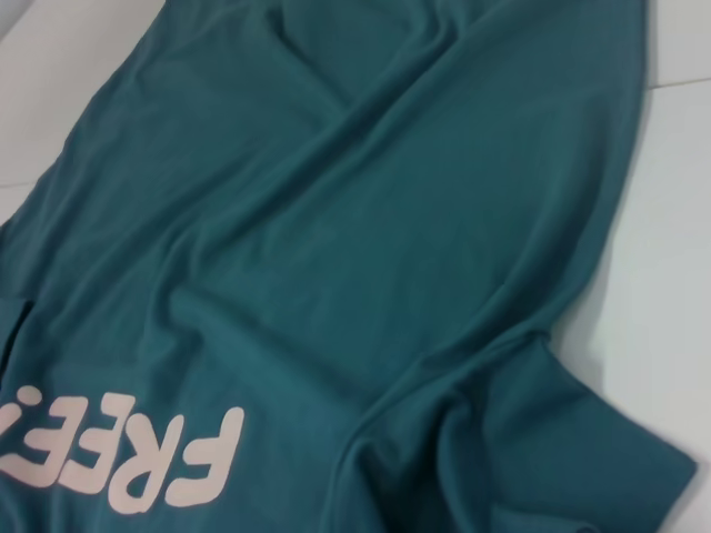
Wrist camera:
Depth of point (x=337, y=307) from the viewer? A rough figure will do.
Around 0.34 m.
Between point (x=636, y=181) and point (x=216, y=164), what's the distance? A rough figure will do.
Around 0.28 m.
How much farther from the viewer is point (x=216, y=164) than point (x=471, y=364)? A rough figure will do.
Around 0.19 m.
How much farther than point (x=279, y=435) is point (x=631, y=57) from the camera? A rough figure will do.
Around 0.05 m.
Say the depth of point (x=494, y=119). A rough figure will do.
Around 0.37 m.
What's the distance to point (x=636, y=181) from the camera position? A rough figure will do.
Around 0.31 m.
